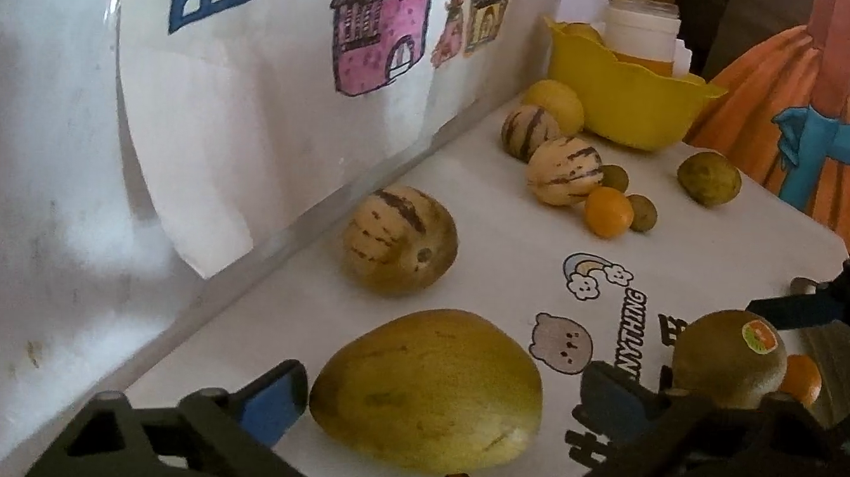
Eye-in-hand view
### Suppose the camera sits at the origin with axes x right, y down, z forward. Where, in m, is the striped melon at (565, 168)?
(0.081, -0.056, 0.304)

